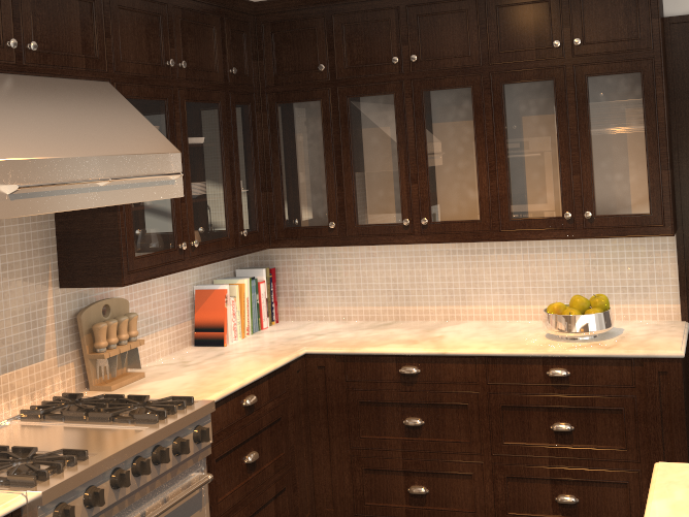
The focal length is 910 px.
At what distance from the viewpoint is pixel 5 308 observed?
3455mm

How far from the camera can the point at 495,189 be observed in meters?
4.20

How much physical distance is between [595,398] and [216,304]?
1836 millimetres

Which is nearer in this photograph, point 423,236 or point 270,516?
point 270,516

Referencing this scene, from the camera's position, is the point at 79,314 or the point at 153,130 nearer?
the point at 153,130

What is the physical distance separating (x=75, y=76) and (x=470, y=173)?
6.00ft

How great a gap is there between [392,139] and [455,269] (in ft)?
2.50

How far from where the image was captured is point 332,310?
4.93 meters

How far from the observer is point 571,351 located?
3.84 meters

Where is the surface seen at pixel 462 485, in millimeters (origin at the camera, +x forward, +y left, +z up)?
(4134, -526, -997)

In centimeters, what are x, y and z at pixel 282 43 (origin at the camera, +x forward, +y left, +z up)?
(453, 32, 108)

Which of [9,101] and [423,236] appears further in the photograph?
[423,236]

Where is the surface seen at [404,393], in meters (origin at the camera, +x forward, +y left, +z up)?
(4.17, -0.27, -0.60)

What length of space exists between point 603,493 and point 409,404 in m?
0.91

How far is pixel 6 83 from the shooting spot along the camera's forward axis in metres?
2.98

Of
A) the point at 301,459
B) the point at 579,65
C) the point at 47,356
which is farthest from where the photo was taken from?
the point at 301,459

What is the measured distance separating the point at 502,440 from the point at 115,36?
233cm

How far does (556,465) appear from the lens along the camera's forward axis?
395 cm

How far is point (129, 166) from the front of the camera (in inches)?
123

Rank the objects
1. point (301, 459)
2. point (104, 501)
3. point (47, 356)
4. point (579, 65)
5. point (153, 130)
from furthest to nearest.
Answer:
point (301, 459) > point (579, 65) > point (47, 356) > point (153, 130) > point (104, 501)

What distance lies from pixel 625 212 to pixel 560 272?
0.56 metres

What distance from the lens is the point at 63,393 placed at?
3.68 metres

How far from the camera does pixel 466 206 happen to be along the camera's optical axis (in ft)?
14.0
